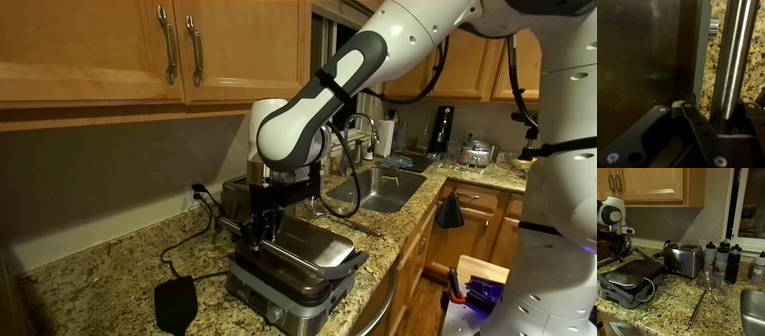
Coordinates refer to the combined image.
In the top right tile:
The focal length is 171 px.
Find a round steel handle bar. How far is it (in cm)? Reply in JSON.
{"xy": [734, 56], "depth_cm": 11.7}
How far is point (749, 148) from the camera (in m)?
0.087
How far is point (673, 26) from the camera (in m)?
0.158
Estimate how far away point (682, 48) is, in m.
0.171
